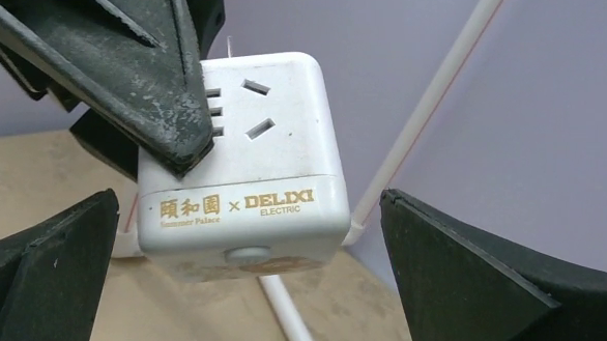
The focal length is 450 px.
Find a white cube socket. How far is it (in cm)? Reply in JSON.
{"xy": [244, 220], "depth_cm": 11.6}
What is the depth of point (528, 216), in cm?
59.1
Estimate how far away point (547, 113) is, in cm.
56.8
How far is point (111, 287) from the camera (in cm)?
51.4
